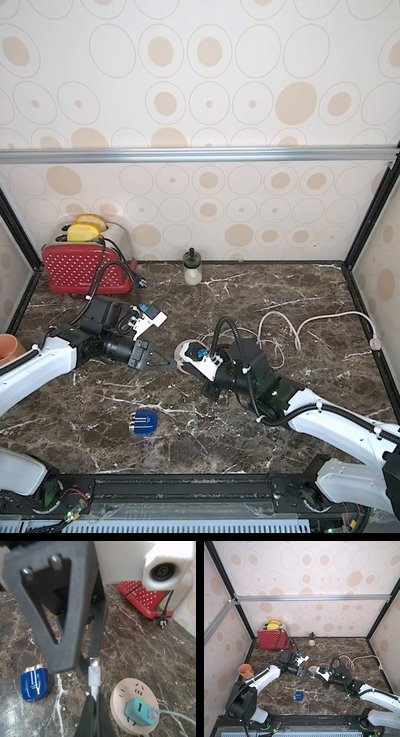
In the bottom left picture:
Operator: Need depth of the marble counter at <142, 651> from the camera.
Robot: 36.7 centimetres
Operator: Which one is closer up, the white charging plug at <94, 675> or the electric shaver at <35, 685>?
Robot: the white charging plug
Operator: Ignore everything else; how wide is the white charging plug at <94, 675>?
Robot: 1.0 centimetres
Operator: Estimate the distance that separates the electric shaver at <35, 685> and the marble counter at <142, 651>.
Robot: 31.8 centimetres
